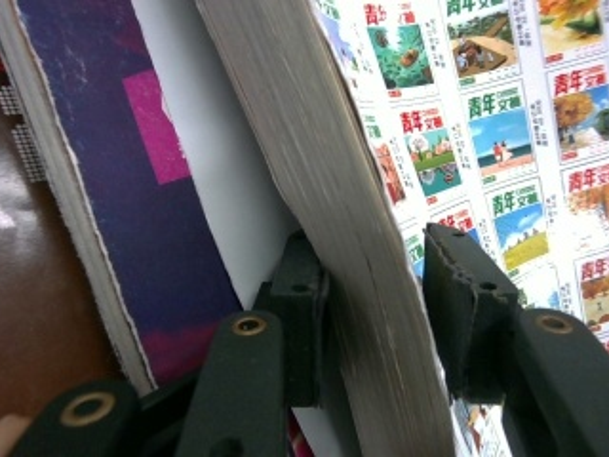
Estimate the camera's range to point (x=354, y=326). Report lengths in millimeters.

About 86 mm

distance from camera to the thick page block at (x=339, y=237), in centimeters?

About 8.2 cm

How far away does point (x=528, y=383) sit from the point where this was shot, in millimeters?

About 63 mm

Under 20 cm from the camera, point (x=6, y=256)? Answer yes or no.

Yes

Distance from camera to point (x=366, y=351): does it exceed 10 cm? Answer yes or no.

No

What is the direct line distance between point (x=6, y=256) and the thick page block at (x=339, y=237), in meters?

About 0.070 m

